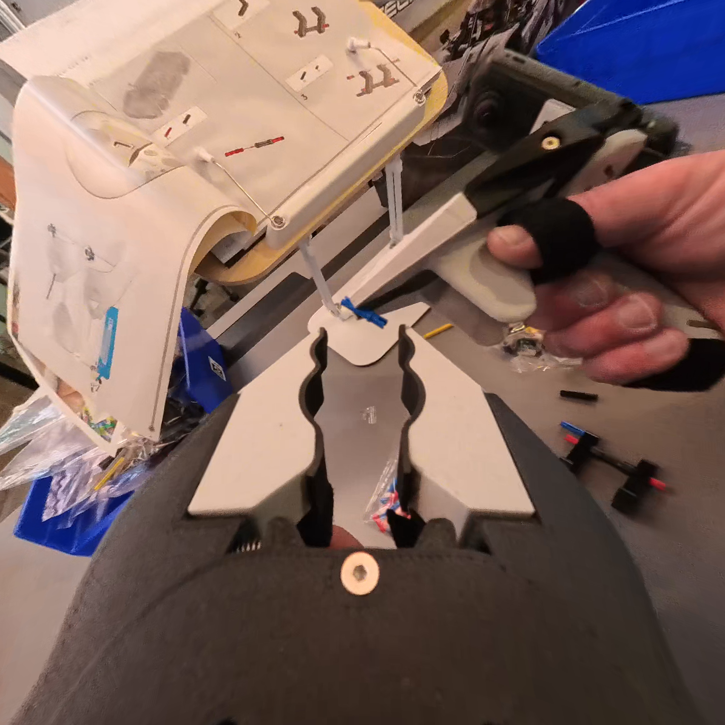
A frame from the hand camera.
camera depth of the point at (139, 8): 29.9 centimeters
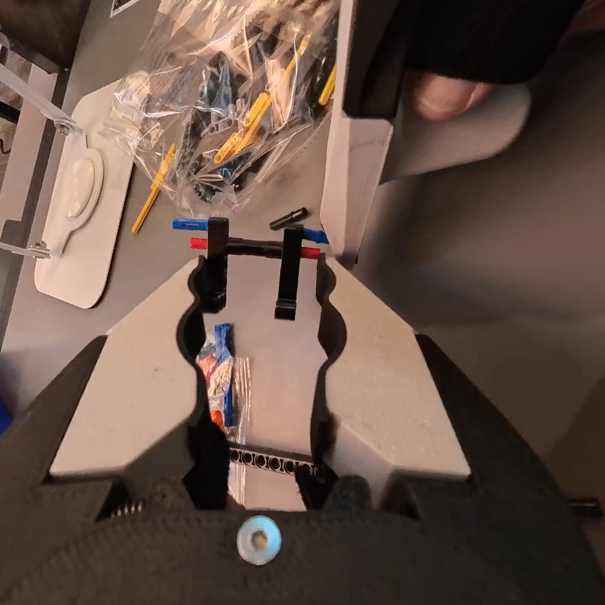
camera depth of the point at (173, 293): 10.4 centimeters
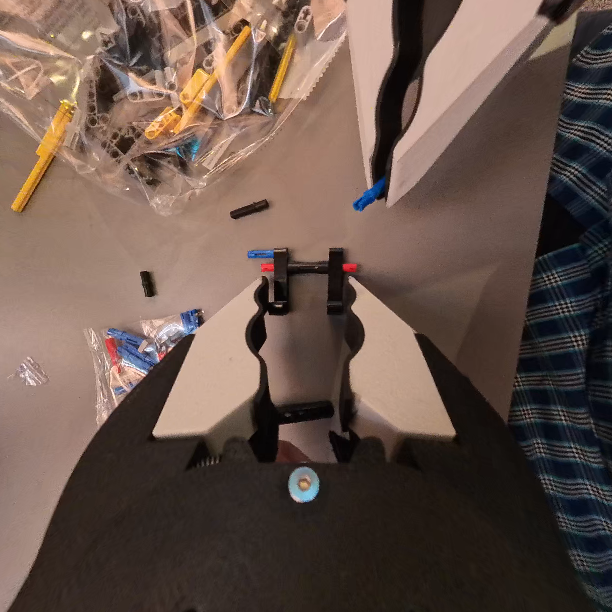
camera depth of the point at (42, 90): 16.1 centimeters
